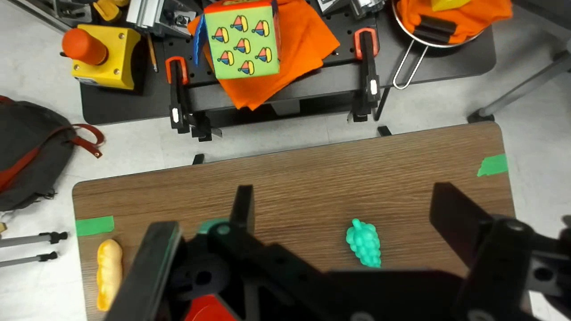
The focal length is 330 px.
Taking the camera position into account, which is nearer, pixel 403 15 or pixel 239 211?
pixel 239 211

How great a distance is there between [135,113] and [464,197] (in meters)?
0.47

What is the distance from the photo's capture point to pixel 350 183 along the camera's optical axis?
483mm

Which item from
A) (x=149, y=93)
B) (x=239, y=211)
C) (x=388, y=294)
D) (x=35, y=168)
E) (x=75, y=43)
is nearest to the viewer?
(x=388, y=294)

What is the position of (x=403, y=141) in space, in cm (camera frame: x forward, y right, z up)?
(48.7, 17.5, 3.1)

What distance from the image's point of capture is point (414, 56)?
0.47 meters

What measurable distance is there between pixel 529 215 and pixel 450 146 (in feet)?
3.21

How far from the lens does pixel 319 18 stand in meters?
0.46

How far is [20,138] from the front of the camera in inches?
44.24

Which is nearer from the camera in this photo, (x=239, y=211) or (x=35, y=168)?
(x=239, y=211)

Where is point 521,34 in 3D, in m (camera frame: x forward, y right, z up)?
(1.193, 0.858, 0.463)

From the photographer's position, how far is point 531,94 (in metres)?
1.19

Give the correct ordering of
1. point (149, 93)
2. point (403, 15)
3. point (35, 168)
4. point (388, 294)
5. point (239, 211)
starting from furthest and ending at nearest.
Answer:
1. point (35, 168)
2. point (149, 93)
3. point (403, 15)
4. point (239, 211)
5. point (388, 294)

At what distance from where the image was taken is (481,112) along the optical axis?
1.18m

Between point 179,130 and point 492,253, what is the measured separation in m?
0.43

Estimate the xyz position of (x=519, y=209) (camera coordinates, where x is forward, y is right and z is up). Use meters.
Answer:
(1.195, 0.853, -0.176)

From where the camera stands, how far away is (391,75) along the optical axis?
1.551 feet

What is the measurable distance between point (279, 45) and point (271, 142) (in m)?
0.79

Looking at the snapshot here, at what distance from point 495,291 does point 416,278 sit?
2.0 cm

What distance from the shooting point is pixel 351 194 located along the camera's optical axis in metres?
0.48

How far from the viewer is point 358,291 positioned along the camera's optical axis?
0.257 feet

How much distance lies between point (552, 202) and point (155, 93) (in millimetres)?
1378

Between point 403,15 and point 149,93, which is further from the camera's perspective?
point 149,93
